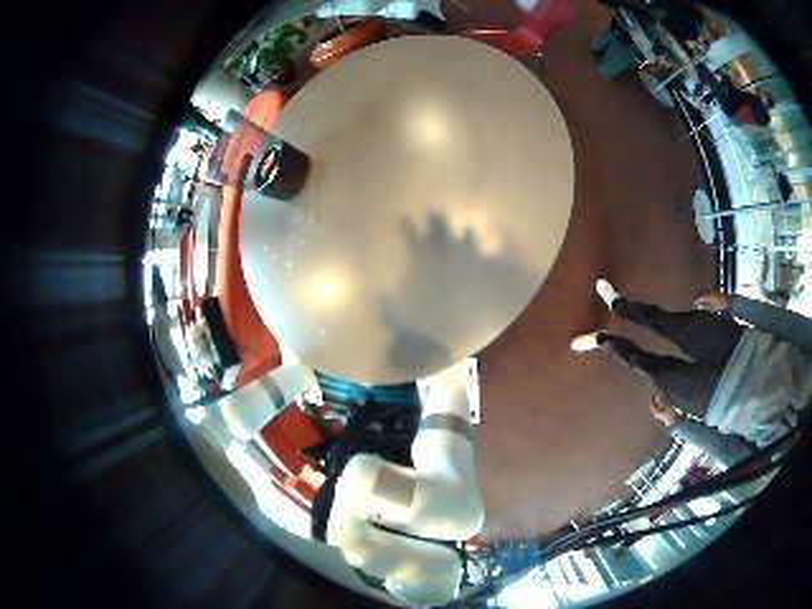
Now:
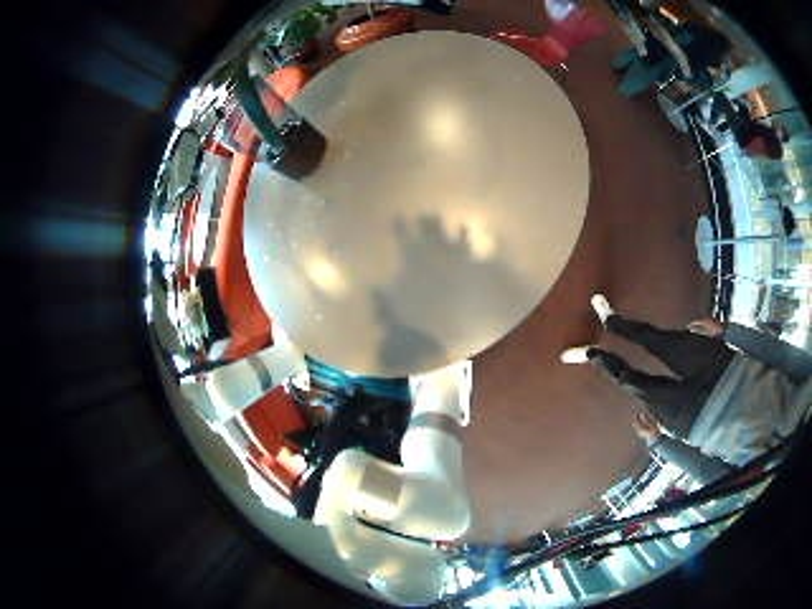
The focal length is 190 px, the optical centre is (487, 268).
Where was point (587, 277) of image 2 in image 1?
[588, 263]
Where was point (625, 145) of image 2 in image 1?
[613, 128]
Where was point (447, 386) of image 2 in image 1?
[455, 386]
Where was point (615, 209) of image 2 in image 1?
[609, 193]
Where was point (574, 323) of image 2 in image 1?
[580, 310]
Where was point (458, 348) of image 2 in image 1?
[460, 348]
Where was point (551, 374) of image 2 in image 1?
[562, 363]
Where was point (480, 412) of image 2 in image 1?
[492, 408]
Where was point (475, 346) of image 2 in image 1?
[477, 343]
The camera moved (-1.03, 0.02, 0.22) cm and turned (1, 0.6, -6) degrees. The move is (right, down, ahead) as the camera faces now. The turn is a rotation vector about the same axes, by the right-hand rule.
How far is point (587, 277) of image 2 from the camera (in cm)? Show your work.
Match in image 1: (588, 263)
Lens distortion: small
Corrected for the turn = (588, 263) rotated by (-1, -0.6, 6) degrees = (585, 277)
Parallax in x = 585 - 587 = -2 px, too small to triangulate
Depth by eye ~ 113.4 cm
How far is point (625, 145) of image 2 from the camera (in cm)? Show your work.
Match in image 1: (613, 128)
Lens distortion: too large to triangulate
Depth by eye ~ 117.1 cm
